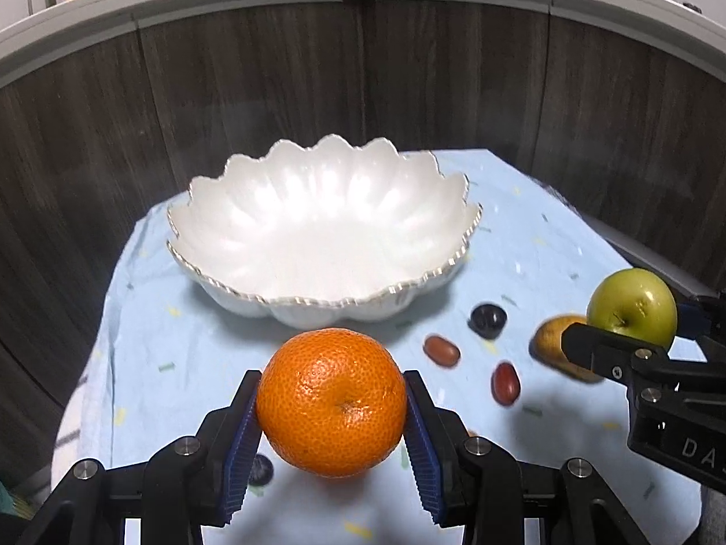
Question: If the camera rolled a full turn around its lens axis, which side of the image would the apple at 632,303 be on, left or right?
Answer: right

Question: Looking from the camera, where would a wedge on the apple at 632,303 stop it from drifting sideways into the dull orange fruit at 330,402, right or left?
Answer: left

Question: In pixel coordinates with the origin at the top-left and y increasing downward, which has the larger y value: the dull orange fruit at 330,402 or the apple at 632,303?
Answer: the dull orange fruit

